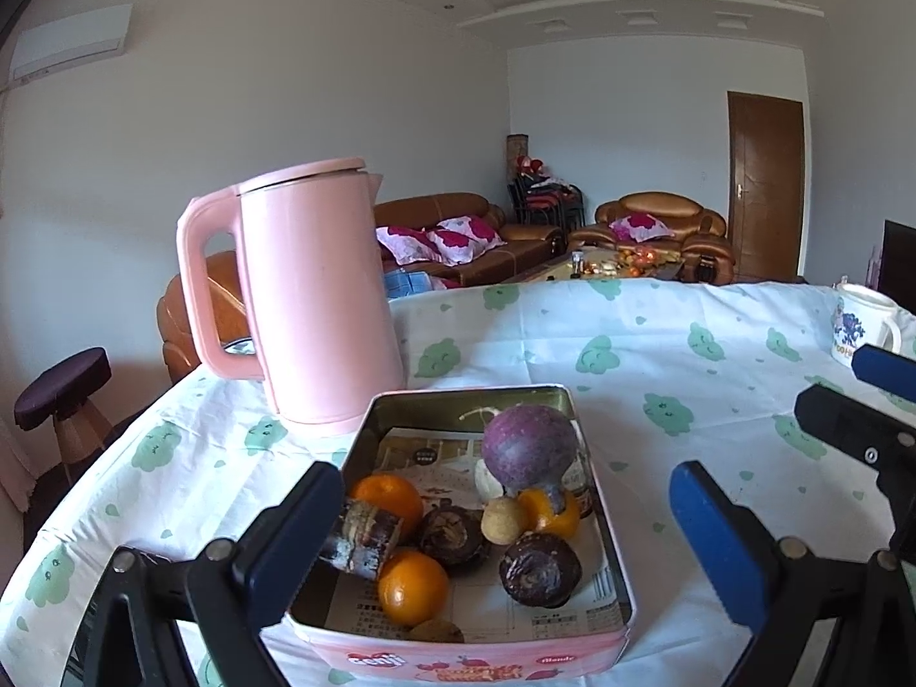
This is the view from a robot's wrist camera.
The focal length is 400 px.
**Question:** Does the purple fruit @ [529, 450] span less than 2 cm in width?
(1) Yes (2) No
**Answer:** 2

**Question:** To sit in the horizontal centre of the image, should the tin @ [600, 563] move right or left?
(1) left (2) right
**Answer:** 1

**Question:** relative to the tin @ [600, 563], is the purple fruit @ [529, 450] down or up in the photo
(1) down (2) up
**Answer:** 2

